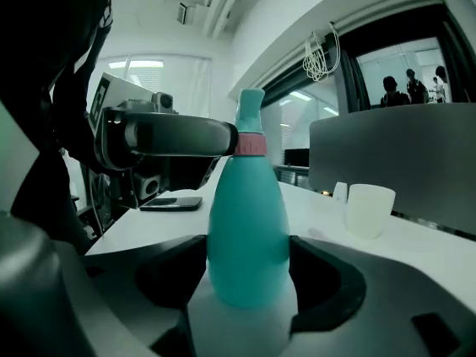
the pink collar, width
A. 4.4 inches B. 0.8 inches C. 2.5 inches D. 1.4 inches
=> B
